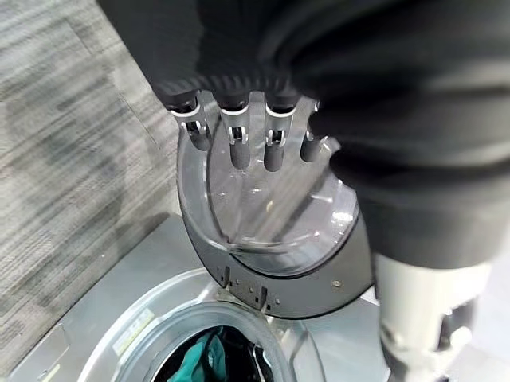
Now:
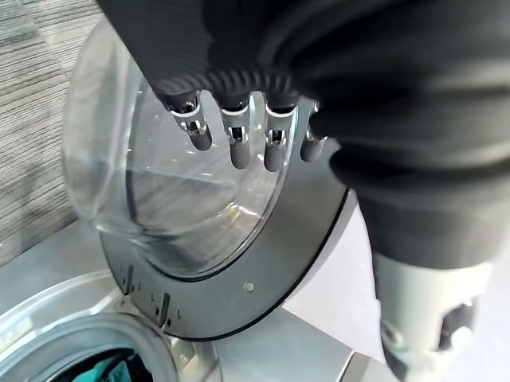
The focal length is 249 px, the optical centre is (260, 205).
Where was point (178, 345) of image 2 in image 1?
[274, 322]
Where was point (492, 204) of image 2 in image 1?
on the gripper
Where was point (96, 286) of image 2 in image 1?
[194, 282]
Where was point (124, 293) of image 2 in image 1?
[222, 287]
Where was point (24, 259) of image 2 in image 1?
[124, 263]
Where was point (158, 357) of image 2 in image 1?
[260, 332]
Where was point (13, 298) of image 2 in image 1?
[131, 296]
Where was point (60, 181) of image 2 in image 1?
[139, 196]
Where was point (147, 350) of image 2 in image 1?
[248, 327]
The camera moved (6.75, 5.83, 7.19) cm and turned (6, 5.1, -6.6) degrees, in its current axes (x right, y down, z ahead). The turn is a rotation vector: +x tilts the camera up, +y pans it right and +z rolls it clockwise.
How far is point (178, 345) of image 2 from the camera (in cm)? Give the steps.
Same point in image 1: (274, 322)
Lens distortion: small
With the camera's turn undone = (274, 322) rotated by (-6, -5.1, 6.6) degrees = (236, 355)
Shift in x = 236 - 178 = 58 px
Pixels from centre = 236 - 260 = -24 px
Depth = (focal length * move right - pixels from centre * move ahead) / shift = (249 * 6.75 - (-24) * 7.19) / 58 = (1680.75 - (-172.56)) / 58 = 1853.31 / 58 = 32.0 cm
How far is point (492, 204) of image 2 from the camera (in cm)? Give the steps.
Same point in image 1: it moves with the camera, so can't triangulate
Depth ≈ 5.2 cm
